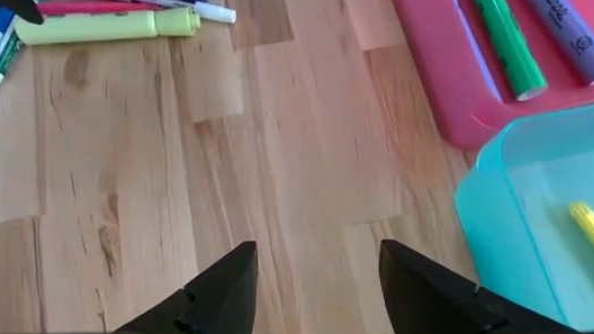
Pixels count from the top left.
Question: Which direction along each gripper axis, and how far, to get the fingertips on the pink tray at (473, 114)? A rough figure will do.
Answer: Move the gripper 9 cm right, 3 cm up and 10 cm forward.

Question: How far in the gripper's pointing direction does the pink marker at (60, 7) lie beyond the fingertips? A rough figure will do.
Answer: 19 cm from the fingertips.

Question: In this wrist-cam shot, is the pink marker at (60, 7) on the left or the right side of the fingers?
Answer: It's left for the pink marker at (60, 7).

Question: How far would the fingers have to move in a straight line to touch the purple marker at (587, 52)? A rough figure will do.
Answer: 25 cm.

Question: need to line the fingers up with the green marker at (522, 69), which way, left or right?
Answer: Right!

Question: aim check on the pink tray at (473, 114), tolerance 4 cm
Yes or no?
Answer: no

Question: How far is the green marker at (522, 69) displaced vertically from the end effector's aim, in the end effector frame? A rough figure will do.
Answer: Go 5 cm up.

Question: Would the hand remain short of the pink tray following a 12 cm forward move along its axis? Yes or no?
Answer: no

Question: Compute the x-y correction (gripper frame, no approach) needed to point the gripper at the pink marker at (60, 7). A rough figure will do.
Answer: It's 17 cm left and 9 cm up.

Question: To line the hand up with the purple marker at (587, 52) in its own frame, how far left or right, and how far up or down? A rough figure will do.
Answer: Move 18 cm right and 6 cm up.

